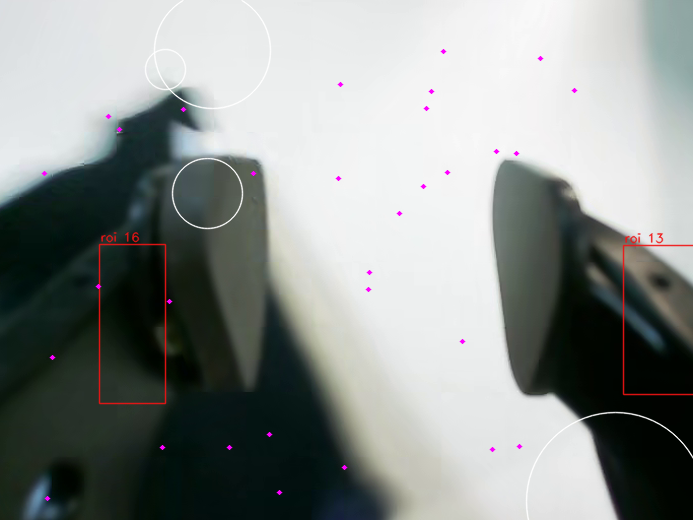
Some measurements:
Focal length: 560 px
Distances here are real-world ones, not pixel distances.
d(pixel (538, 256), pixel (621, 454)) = 0.031 meters
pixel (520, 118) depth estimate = 0.298 meters
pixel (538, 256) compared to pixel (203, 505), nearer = pixel (538, 256)
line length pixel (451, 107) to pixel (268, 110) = 0.099 meters
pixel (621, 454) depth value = 0.075 meters
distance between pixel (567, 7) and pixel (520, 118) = 0.101 meters
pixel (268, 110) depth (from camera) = 0.297 meters
